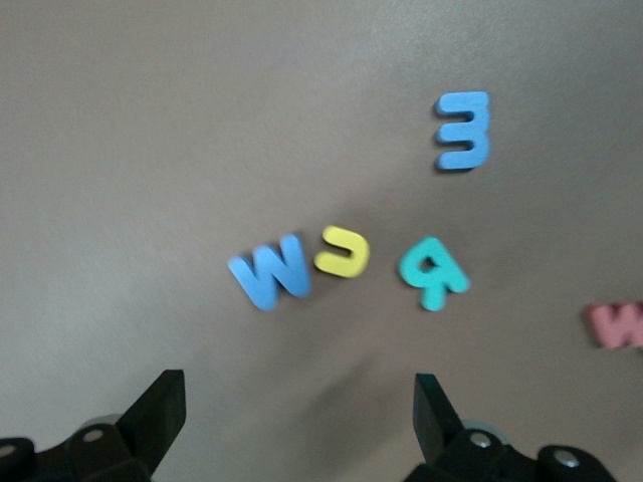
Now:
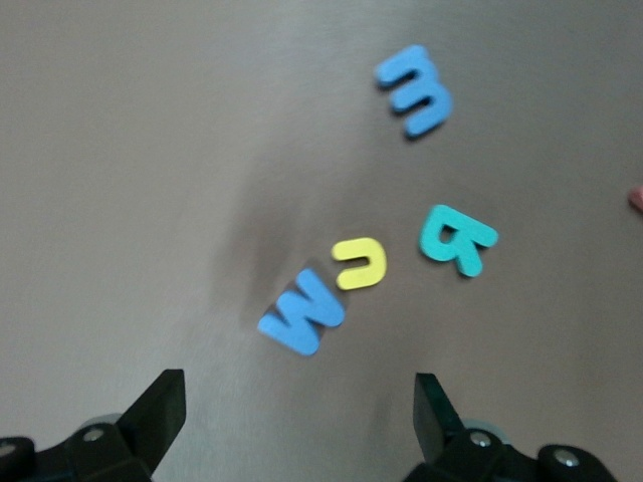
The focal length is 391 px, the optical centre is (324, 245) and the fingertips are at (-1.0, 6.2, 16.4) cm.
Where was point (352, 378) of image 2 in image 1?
[290, 347]
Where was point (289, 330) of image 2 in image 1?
[254, 280]
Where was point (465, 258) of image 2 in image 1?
[431, 292]
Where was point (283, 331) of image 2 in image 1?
[249, 279]
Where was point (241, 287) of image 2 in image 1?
[229, 223]
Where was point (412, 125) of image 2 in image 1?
[445, 158]
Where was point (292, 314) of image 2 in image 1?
[263, 267]
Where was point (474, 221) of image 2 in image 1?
[454, 265]
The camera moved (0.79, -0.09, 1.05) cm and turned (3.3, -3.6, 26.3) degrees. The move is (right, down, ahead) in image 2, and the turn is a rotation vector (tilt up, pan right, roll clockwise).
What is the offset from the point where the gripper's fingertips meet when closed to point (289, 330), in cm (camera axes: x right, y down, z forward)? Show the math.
Same point in image 1: (254, 280)
Lens distortion: small
With the camera's turn undone = (254, 280) rotated by (-3.3, 3.6, -26.3) degrees = (306, 324)
Disparity in x = 306 - 289 = 17 px
Pixels from centre = 306 - 324 = -18 px
Depth = (focal length × move right - pixels from centre × move ahead) / disparity = (391 × 0.79 - (-18) × 1.05) / 17 = (308.89 - (-18.9)) / 17 = 327.79 / 17 = 19.3 cm
Right of the camera = (x - centre x) × depth / focal length = (289 - 324) × 19.3 / 391 = -1.7 cm
Down from the camera = (y - centre y) × depth / focal length = (330 - 245) × 19.3 / 391 = 4.2 cm
From the fingertips = (right, down, depth) - fingertips = (-1.7, 4.2, 19.3) - (-1.0, 6.2, 16.4) = (-0.7, -2.0, 2.9) cm
Between the fingers? no
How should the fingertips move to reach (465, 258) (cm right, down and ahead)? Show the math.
Same point in image 1: (431, 292)
Lens distortion: small
With the camera's turn undone = (431, 292) rotated by (-3.3, 3.6, -26.3) degrees = (473, 256)
Disparity in x = 473 - 465 = 8 px, too small to triangulate
Depth by eye ≈ 18.9 cm
Right of the camera = (x - centre x) × depth / focal length = (465 - 324) × 18.9 / 391 = 6.8 cm
Down from the camera = (y - centre y) × depth / focal length = (258 - 245) × 18.9 / 391 = 0.6 cm
From the fingertips = (right, down, depth) - fingertips = (6.8, 0.6, 18.9) - (-1.0, 6.2, 16.4) = (7.8, -5.6, 2.5) cm
Between the fingers? no
